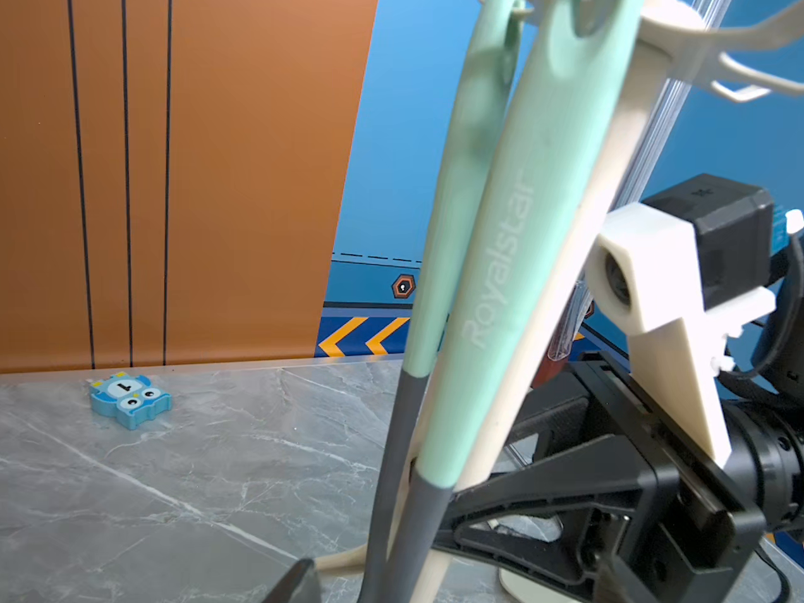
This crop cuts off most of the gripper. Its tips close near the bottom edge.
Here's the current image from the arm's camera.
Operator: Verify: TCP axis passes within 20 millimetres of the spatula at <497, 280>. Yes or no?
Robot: no
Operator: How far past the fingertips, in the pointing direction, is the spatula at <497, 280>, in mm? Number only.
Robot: 20
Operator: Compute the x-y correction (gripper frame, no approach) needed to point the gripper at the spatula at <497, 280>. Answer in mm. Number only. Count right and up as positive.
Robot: (7, 59)
